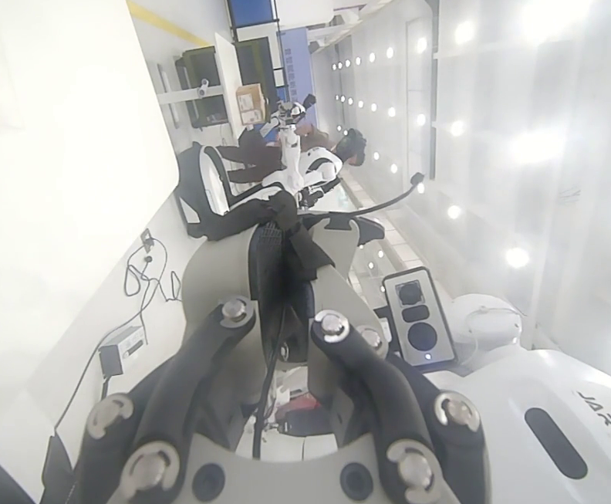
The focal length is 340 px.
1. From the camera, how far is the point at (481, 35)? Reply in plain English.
The distance from the camera to the point at (481, 35) is 15.0 feet.
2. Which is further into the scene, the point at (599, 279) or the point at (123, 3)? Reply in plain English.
Ranking the point at (599, 279) and the point at (123, 3) by depth, the farther comes out as the point at (599, 279).
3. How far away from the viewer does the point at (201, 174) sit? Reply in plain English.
The z-distance from the camera to the point at (201, 174) is 7.9 feet.
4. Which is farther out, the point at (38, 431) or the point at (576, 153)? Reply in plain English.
Comparing how far the point at (38, 431) and the point at (576, 153) are from the camera, the farther is the point at (576, 153).
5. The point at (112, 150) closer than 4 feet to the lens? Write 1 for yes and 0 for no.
1
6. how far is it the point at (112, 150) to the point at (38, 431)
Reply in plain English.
The real-world distance between the point at (112, 150) and the point at (38, 431) is approximately 1.8 feet.
